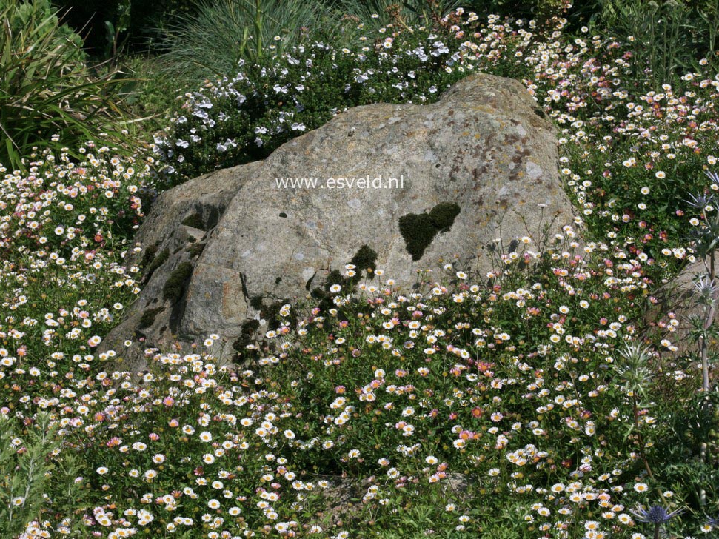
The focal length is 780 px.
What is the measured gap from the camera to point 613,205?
5.25 m

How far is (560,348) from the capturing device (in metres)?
3.99

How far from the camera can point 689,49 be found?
7.64 m

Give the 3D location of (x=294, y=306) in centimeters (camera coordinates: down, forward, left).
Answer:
(23, 482, 40)

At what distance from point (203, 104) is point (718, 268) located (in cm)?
429

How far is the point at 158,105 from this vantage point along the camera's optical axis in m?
9.96

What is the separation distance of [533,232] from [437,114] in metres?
1.13

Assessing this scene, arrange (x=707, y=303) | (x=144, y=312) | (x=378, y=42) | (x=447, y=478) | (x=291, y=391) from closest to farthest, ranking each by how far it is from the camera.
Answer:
(x=707, y=303), (x=447, y=478), (x=291, y=391), (x=144, y=312), (x=378, y=42)

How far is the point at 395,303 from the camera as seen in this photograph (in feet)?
14.9

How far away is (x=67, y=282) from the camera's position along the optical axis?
5617 millimetres

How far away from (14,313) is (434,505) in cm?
338

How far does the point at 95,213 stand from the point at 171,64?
5.09m

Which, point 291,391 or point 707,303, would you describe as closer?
point 707,303

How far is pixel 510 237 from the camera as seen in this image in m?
4.86

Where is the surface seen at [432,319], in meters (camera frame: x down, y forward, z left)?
(0.29, 4.54, -0.42)

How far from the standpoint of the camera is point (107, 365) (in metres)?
4.85

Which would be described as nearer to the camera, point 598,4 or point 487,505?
point 487,505

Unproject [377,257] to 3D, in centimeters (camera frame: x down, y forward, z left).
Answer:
(-8, 496, -11)

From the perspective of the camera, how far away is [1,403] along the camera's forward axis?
453cm

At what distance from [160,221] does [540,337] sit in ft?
10.3

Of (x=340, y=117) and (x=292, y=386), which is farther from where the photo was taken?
(x=340, y=117)

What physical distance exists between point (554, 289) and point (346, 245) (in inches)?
52.8

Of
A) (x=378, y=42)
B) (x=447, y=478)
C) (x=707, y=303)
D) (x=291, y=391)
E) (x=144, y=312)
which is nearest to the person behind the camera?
(x=707, y=303)
